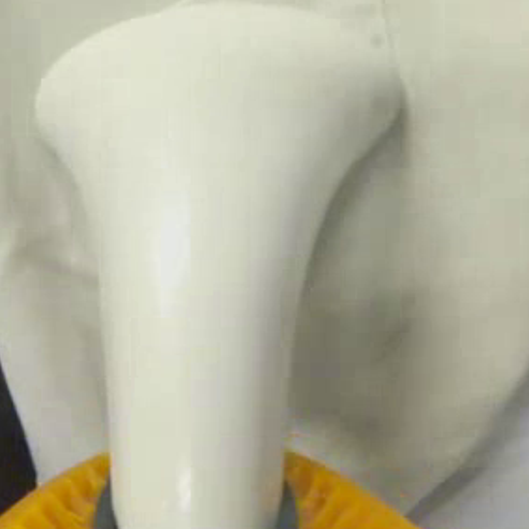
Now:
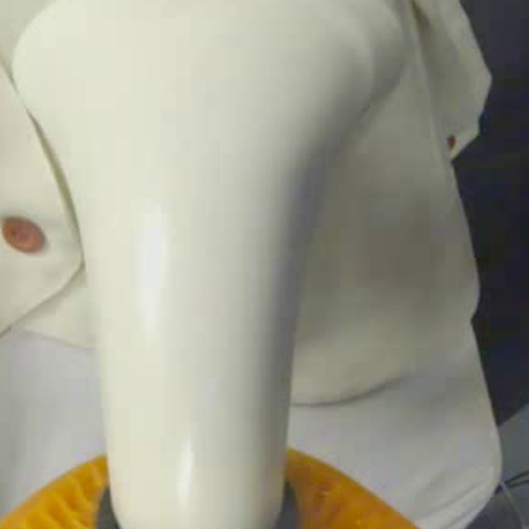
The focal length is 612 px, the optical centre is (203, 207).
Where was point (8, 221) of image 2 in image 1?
out of view
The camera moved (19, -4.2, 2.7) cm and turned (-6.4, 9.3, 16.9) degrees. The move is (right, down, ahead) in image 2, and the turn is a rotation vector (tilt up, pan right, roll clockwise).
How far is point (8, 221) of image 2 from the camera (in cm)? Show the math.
Match in image 1: out of view, so can't triangulate
Depth by eye ~ 19.2 cm
